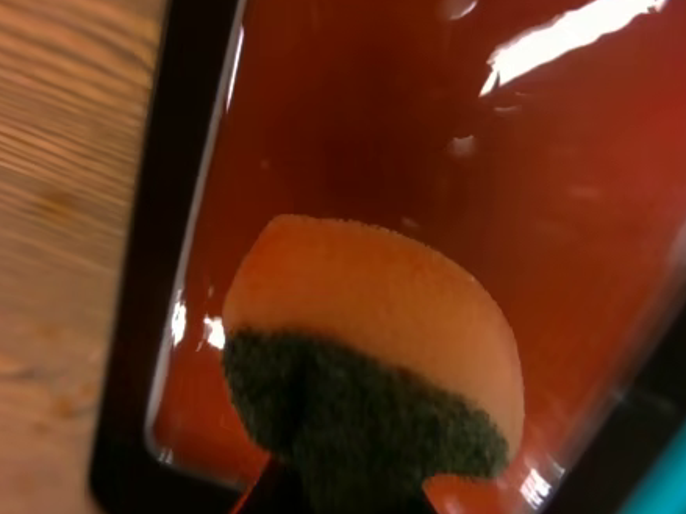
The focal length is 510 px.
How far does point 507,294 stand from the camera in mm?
187

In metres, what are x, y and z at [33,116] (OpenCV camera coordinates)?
(-0.115, -0.052, 0.186)

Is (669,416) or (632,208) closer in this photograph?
(632,208)

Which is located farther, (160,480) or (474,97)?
(160,480)

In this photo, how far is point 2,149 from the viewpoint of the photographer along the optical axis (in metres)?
0.192

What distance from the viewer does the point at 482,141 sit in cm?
16.9

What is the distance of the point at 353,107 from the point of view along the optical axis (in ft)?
0.557

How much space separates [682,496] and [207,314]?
0.689ft

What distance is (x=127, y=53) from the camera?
0.175 metres

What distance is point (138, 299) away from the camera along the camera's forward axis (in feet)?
0.666

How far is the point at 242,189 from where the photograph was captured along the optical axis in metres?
0.184

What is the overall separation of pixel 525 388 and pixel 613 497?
6.5 cm

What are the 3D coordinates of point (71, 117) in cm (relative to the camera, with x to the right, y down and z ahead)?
(-10.0, -5.1, 18.5)

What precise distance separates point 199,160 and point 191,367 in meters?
0.089

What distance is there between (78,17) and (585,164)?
0.178 meters

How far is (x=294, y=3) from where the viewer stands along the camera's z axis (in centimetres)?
16.0

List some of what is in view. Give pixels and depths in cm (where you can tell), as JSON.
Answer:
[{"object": "black-rimmed dark red tray", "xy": [350, 117], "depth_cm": 17.1}, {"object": "sponge", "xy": [372, 344]}]

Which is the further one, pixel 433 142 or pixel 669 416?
pixel 669 416
